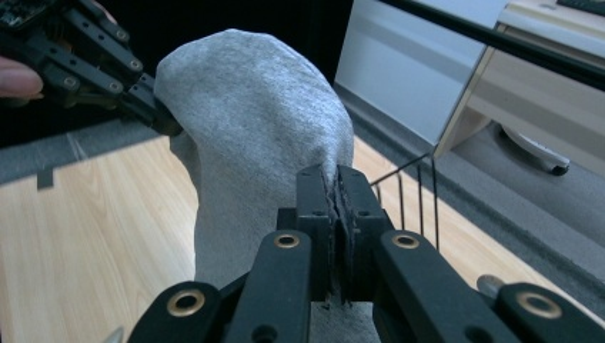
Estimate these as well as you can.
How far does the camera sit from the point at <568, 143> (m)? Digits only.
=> 1.138
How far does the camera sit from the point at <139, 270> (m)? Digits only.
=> 0.394
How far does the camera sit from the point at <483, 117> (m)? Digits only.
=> 1.674
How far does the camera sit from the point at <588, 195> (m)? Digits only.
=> 1.488
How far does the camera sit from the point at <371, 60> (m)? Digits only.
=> 1.644
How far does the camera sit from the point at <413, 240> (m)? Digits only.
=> 0.069
